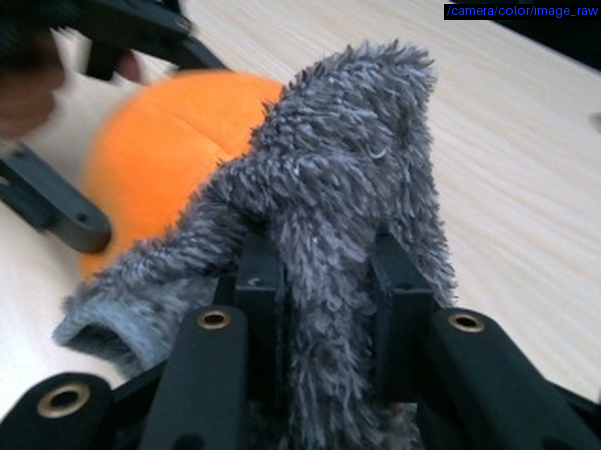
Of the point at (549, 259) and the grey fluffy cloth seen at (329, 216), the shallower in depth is the grey fluffy cloth seen at (329, 216).
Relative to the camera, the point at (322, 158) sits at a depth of 88 mm.
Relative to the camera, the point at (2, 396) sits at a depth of 163 mm.
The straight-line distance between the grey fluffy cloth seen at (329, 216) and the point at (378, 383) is 34 mm.
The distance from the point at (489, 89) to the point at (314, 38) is 172 mm.
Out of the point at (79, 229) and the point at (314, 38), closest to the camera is the point at (79, 229).
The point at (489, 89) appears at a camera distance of 389 mm.
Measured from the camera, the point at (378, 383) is 79 mm away.
